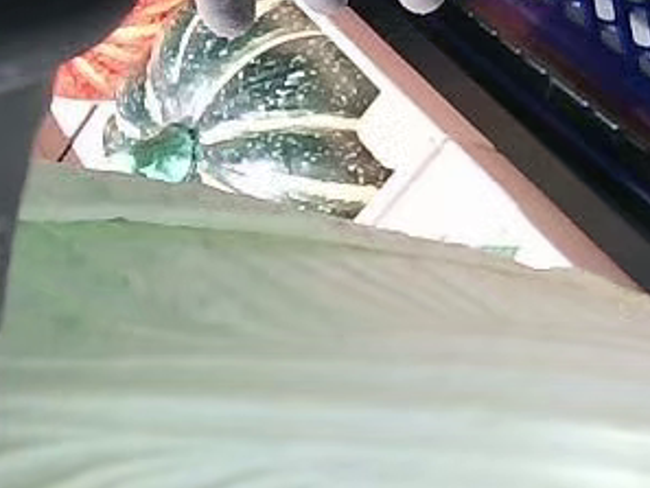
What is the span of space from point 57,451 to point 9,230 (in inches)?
1.58

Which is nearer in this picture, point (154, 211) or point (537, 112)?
point (154, 211)

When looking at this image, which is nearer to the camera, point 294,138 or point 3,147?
point 3,147

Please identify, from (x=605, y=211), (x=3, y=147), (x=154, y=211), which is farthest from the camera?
(x=605, y=211)

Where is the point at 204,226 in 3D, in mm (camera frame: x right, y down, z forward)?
(-17, -3, 101)

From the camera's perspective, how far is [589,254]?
0.297 metres

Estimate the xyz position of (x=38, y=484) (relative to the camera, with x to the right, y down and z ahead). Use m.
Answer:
(-0.036, 0.030, 0.094)

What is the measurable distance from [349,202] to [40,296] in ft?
0.845

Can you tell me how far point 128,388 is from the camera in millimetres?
98

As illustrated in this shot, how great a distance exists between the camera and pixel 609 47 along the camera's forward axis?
0.406m

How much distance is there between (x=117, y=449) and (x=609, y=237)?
0.265 meters

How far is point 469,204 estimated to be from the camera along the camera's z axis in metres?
0.301

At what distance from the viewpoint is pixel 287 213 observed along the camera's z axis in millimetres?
106

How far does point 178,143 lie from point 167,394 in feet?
1.079

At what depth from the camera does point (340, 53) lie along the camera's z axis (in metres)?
0.361

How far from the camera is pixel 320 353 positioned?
105 mm

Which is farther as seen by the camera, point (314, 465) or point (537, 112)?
point (537, 112)

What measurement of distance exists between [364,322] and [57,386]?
0.042 m

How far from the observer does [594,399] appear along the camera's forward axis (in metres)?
0.121

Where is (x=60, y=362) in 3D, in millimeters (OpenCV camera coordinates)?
(-34, 15, 95)

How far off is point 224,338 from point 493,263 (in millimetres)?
51

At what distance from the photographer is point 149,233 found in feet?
0.327

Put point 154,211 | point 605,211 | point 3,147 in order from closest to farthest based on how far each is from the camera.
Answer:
point 3,147 < point 154,211 < point 605,211
